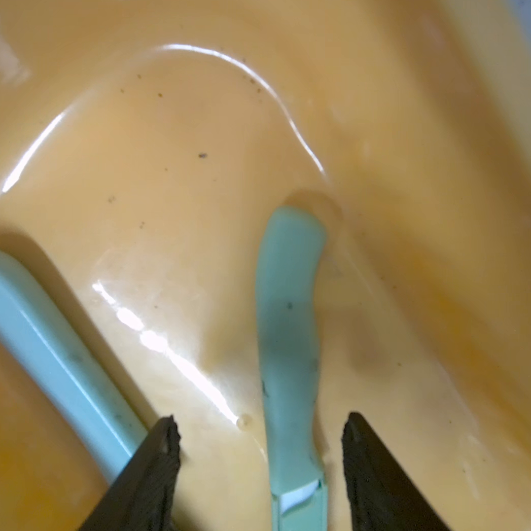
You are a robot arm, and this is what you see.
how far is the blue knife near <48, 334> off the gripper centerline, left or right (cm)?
6.6 cm left
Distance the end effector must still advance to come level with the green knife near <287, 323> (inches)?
Around 0.9 in
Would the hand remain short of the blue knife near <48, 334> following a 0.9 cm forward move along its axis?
Yes
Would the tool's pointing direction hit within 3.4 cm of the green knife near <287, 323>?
Yes
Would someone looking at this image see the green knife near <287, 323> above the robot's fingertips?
Yes
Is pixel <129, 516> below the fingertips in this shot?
Yes
